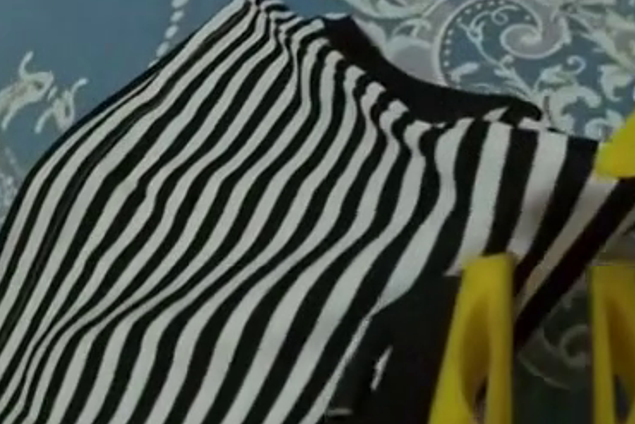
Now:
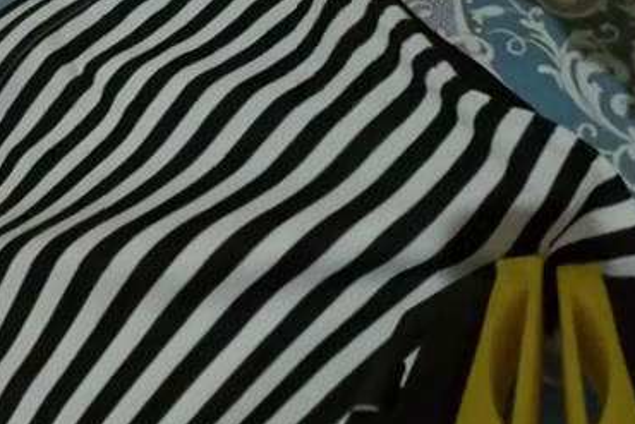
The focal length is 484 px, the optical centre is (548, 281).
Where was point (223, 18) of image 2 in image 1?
[240, 120]
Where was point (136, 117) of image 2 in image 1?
[186, 216]
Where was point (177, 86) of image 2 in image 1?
[214, 185]
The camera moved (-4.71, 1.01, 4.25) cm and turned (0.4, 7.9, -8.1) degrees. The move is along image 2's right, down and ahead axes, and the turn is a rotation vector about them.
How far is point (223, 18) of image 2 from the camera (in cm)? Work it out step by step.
Match in image 1: (240, 120)
Lens distortion: too large to triangulate
Estimated depth ≈ 21.9 cm
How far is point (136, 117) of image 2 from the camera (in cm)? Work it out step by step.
Match in image 1: (186, 216)
Lens distortion: too large to triangulate
Estimated depth ≈ 19.2 cm
